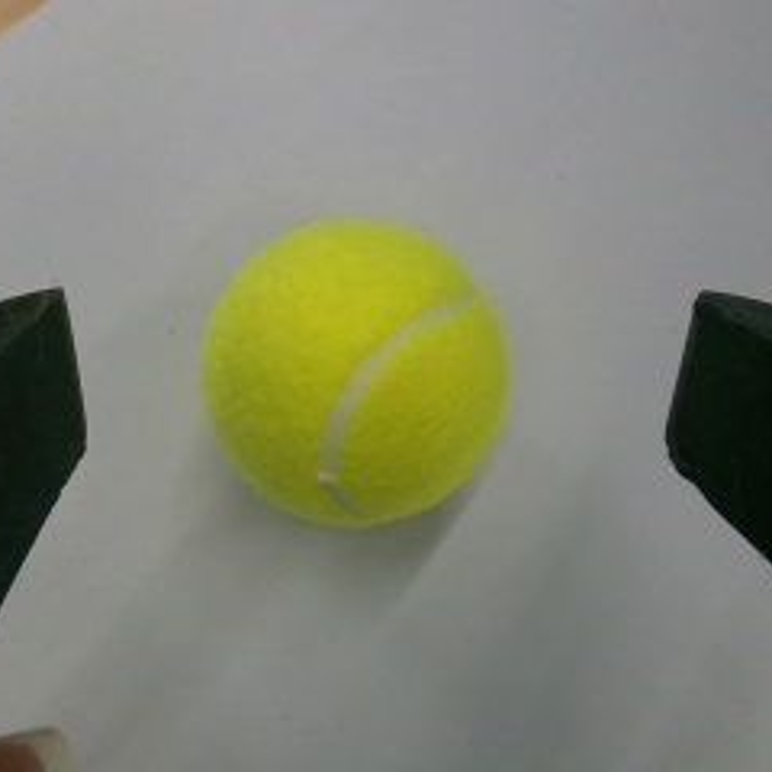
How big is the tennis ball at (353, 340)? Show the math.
Real size ≈ 6.2 cm
Edges: (353, 220), (353, 525)
Size in pixels = 525 - 220 = 305 px
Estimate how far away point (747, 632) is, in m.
0.178
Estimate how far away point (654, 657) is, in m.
0.174
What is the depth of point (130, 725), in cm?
15.8
